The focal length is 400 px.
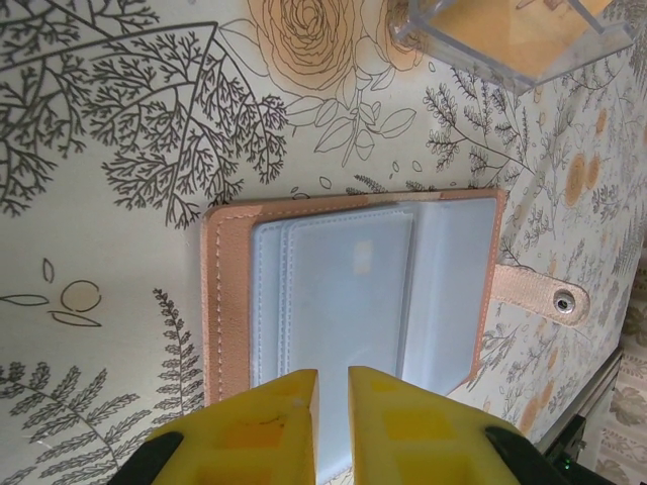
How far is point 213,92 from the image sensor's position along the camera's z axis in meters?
0.093

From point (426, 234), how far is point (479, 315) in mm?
79

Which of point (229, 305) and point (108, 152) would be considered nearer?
point (108, 152)

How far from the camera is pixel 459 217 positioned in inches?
6.38

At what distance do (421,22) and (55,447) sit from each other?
15.6cm

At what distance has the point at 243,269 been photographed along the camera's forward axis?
101 millimetres

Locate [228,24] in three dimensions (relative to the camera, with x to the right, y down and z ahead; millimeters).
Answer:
(-23, -52, 92)

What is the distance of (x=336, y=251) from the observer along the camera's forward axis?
0.382ft

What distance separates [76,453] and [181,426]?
4.4 cm

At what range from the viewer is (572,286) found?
18.7cm

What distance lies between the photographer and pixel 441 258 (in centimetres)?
15.8

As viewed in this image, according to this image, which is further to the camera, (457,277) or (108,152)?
(457,277)

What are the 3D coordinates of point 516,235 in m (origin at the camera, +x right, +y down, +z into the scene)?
(0.113, -0.004, 0.234)

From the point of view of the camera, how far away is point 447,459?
58 mm

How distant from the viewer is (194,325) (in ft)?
0.339

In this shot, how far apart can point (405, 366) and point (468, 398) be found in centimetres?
10.6

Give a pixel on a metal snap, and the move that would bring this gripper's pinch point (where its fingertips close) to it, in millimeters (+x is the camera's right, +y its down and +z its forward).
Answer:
[564, 301], offset (115, -6, 98)
